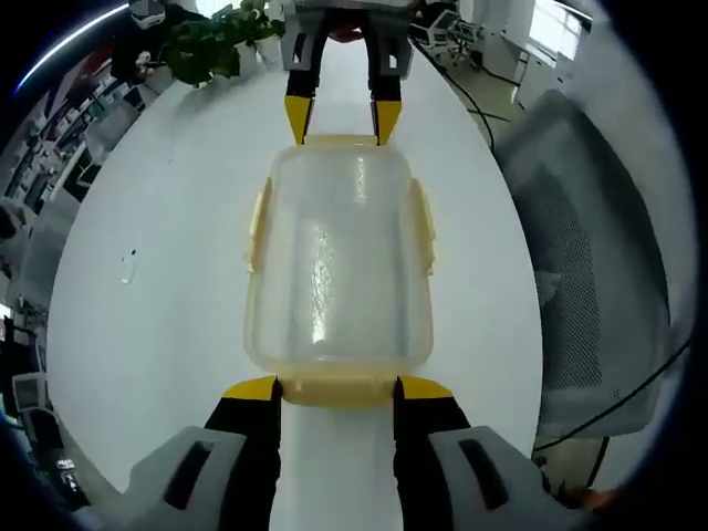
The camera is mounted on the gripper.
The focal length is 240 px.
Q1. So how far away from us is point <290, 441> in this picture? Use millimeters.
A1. approximately 174 mm

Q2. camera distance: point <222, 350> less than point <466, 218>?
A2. yes

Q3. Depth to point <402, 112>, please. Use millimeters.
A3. approximately 330 mm

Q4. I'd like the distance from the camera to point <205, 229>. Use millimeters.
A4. approximately 270 mm

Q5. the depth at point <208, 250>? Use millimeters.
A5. approximately 257 mm

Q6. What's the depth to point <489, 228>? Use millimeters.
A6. approximately 239 mm

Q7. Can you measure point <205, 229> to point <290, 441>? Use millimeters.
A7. approximately 275 mm

